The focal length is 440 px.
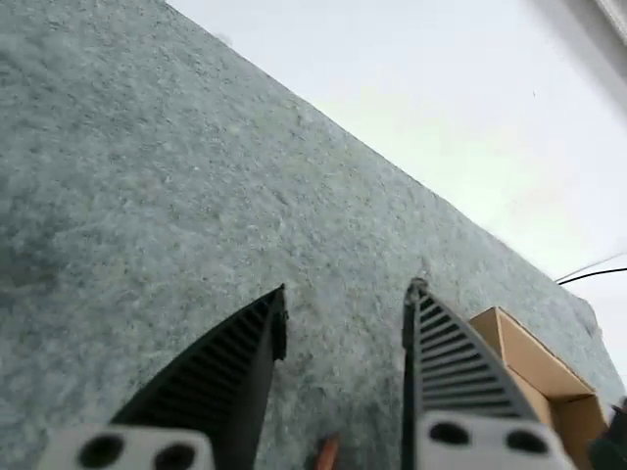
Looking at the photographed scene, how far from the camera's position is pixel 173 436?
0.241 ft

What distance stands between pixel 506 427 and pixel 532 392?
39.5cm

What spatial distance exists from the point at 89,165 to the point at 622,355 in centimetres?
86.6

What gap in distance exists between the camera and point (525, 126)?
18.56 inches

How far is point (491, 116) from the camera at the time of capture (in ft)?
1.516

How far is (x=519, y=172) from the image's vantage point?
0.515 m

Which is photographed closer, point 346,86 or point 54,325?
point 54,325

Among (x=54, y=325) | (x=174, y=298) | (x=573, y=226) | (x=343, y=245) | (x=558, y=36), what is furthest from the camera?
(x=573, y=226)

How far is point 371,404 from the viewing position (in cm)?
26.9

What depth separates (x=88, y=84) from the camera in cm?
25.9

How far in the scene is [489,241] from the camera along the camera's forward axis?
1.828ft

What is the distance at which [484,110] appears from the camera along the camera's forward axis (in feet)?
1.498

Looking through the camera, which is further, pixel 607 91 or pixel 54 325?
pixel 607 91

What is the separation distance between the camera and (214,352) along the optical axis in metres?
0.101

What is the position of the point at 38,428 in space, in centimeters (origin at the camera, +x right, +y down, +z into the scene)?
(-9.7, 6.8, 15.7)

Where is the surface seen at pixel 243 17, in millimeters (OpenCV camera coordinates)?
(-60, -189, 381)

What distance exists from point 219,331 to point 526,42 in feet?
1.392

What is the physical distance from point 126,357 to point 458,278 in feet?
1.108

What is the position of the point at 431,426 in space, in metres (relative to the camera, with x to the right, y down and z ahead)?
(0.020, 0.031, 0.073)

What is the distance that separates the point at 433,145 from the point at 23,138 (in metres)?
0.388

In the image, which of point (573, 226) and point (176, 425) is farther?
point (573, 226)

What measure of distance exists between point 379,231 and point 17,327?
0.929ft

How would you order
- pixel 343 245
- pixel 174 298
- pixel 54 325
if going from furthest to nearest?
pixel 343 245 → pixel 174 298 → pixel 54 325
